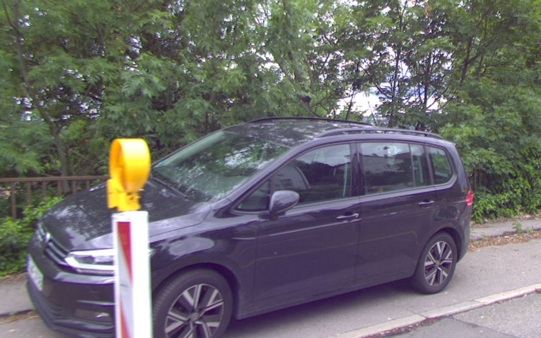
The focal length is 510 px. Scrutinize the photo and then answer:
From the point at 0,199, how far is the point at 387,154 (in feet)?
14.6

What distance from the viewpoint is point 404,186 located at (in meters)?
4.94

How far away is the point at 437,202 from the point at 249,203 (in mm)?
2214

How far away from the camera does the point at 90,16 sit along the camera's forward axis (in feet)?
19.7

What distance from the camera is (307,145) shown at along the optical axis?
4.18 meters

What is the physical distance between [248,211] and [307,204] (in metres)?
0.55

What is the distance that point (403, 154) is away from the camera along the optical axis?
17.0ft

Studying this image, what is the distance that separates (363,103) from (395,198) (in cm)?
844

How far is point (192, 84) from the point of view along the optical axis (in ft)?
24.0

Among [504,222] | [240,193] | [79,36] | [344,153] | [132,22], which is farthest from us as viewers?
[79,36]

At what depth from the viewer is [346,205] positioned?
14.0 feet

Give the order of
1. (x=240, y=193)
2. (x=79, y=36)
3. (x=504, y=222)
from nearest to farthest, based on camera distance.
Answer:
(x=240, y=193) → (x=504, y=222) → (x=79, y=36)

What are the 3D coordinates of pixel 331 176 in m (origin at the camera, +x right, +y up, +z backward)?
(0.60, -0.07, -4.93)

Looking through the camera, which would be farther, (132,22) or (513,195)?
(513,195)

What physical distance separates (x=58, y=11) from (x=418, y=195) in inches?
169

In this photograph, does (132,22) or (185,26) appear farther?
(185,26)

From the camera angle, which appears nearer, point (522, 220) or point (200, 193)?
point (200, 193)

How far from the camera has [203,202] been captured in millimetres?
3853

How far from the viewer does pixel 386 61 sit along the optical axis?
1239cm

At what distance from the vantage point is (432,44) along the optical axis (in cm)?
867

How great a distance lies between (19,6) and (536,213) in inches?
355

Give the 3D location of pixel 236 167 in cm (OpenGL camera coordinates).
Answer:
(-36, 2, -554)

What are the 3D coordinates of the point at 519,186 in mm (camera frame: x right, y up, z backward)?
(4831, -330, -9464)
